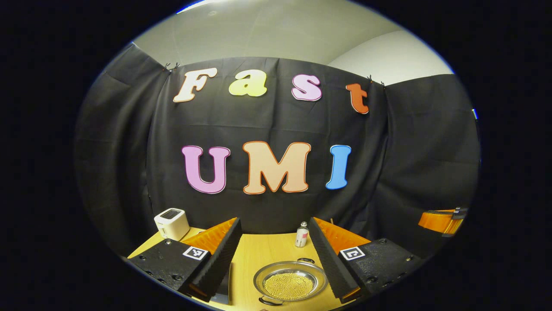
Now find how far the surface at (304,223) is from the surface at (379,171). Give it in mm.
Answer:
630 mm
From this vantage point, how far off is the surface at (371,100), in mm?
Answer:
704 mm
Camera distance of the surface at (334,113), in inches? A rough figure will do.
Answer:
28 in
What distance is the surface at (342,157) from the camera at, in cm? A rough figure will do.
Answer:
72 cm
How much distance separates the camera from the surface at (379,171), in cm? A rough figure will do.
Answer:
73 cm
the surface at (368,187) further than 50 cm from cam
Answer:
yes
